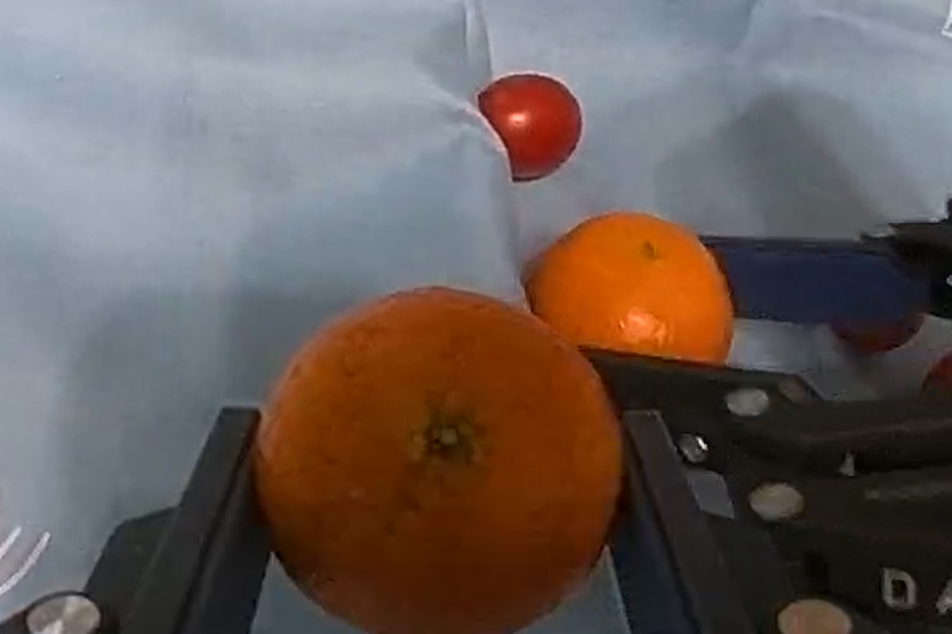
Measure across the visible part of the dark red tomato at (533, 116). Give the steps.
Actual size ≈ 2.5 cm
Endpoints: (512, 74), (559, 166)
Size in the image = √((559 − 512)² + (166 − 74)²) = 103 px
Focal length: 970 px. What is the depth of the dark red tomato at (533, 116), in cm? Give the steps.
Depth = focal length × actual size / size in the image = 970 × 2.5 / 103 = 23.5 cm
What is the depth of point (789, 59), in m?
0.295
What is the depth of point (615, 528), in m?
0.104
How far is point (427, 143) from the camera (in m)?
0.205
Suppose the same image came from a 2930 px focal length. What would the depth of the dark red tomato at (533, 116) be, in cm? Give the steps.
Depth = focal length × actual size / size in the image = 2930 × 2.5 / 103 = 71.1 cm
